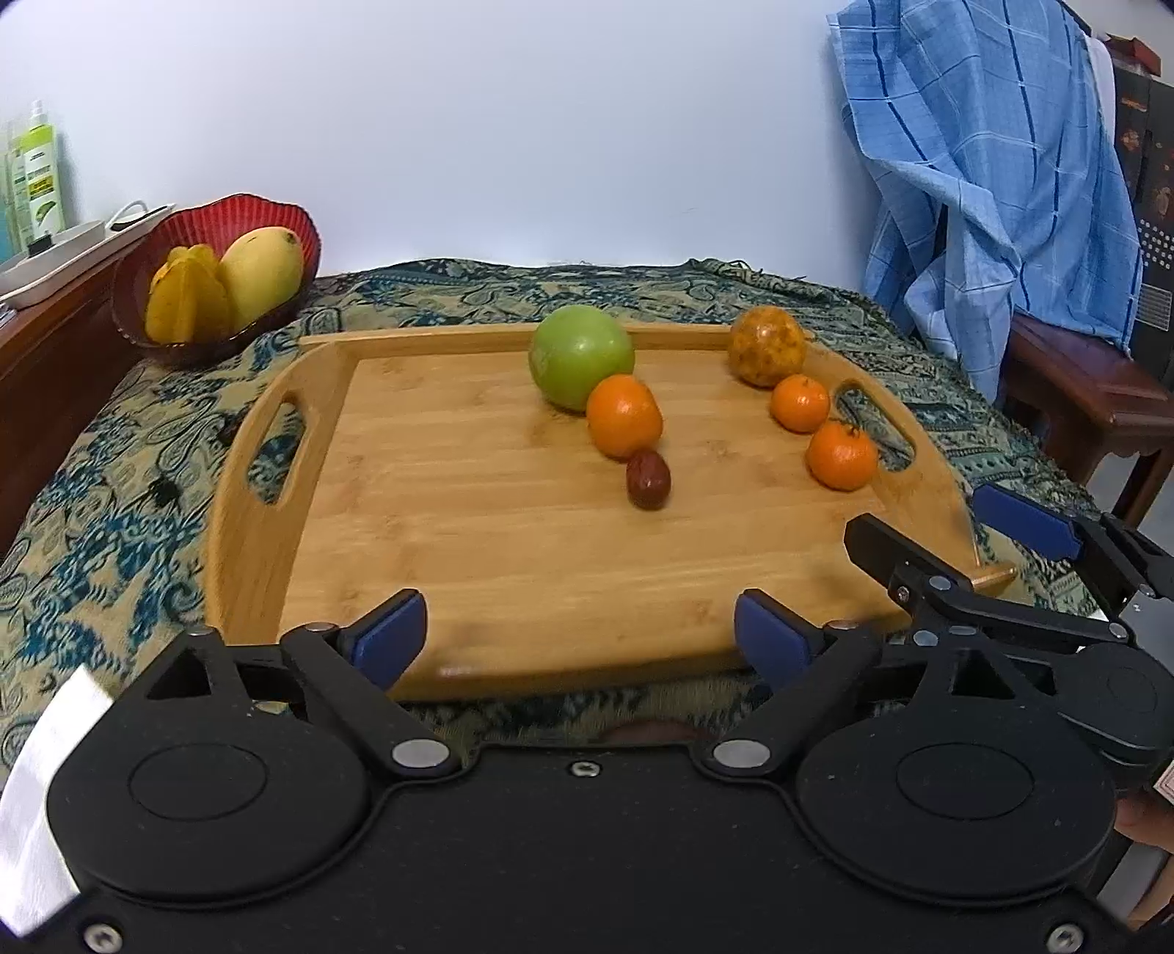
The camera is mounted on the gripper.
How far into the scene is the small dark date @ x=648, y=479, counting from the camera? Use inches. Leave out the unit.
9.9

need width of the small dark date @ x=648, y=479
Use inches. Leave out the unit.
0.8

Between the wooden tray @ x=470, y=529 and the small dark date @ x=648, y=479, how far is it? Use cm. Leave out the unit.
8.4

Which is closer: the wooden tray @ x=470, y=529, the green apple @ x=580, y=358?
wooden tray

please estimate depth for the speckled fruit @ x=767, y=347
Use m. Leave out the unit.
0.330

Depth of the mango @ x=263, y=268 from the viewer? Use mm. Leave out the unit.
379

